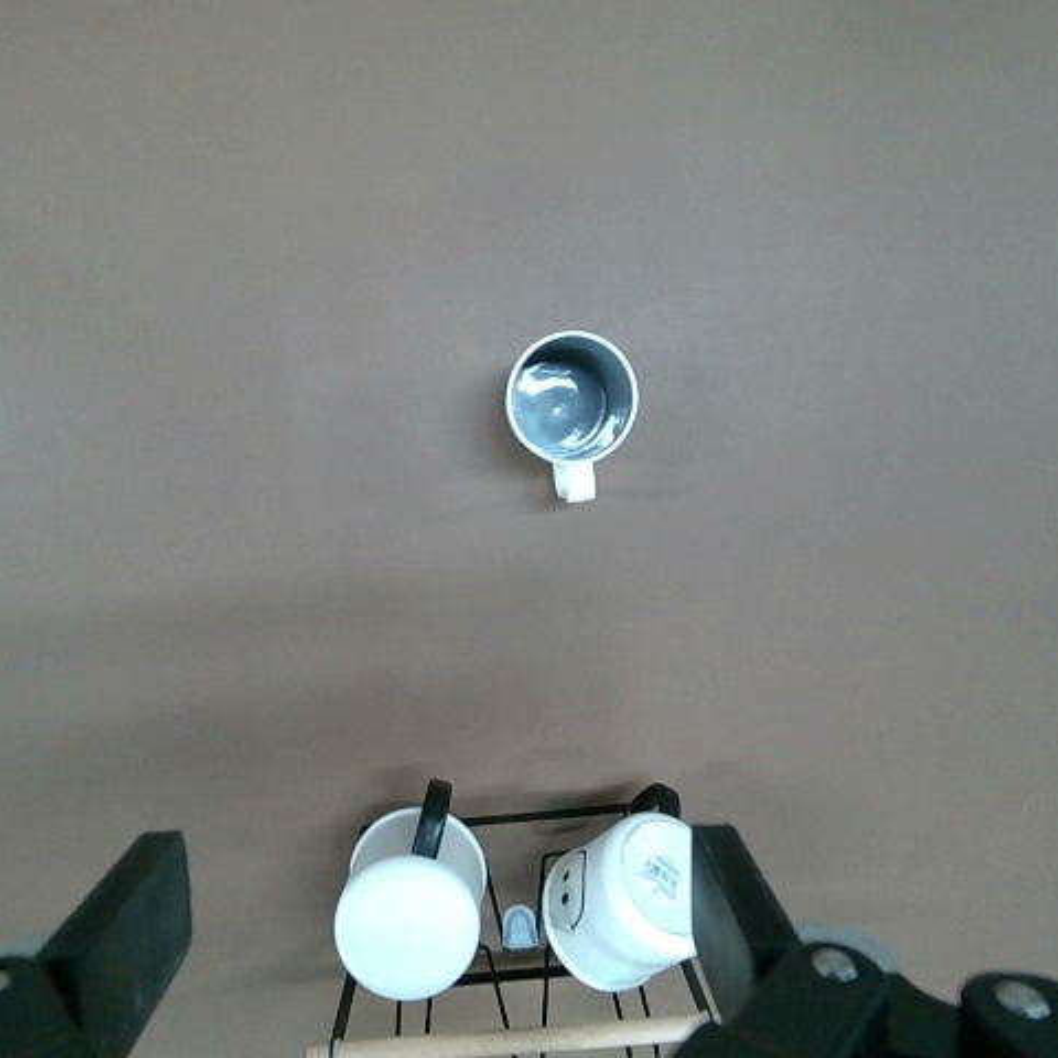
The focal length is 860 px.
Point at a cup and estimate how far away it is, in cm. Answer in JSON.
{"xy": [411, 902], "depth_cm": 49.6}
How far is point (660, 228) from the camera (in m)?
0.61
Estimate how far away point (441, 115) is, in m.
0.60
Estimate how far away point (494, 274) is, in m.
0.61
